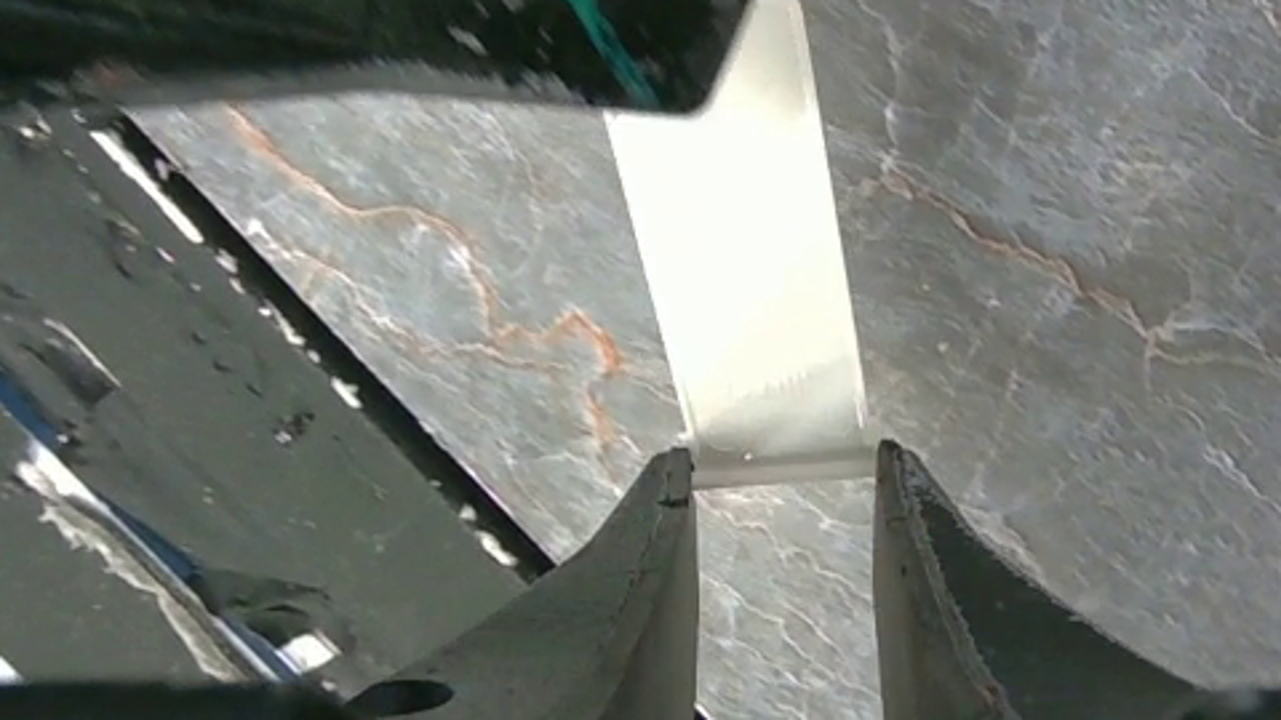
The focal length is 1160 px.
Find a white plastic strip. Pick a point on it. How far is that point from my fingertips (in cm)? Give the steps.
Where the fingertips would meet: pixel (789, 475), depth ≈ 14.9 cm
White plastic strip: pixel (724, 172), depth ≈ 12.3 cm
Ahead = object depth - fingertip depth = 12.3 - 14.9 = -2.6 cm
Right of the fingertips ≈ -0.7 cm
Down from the fingertips ≈ -3.5 cm
Distance = sqrt(ahead^2 + right^2 + down^2) = sqrt((-2.6)^2 + (-0.7)^2 + (-3.5)^2) = 4.4 cm
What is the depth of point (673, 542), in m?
0.108
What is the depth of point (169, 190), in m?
0.213
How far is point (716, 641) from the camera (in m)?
0.224
